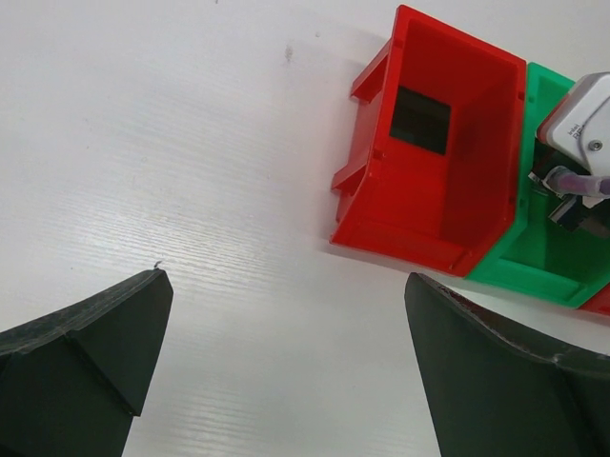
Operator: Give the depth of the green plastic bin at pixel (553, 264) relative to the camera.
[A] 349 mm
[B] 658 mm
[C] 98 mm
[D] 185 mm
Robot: A
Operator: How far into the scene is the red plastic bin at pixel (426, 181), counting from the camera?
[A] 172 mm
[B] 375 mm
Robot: B
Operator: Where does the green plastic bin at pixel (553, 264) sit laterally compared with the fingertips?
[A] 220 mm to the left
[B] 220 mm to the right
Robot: B
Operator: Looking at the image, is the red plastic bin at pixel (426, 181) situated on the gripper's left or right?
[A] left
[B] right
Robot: B
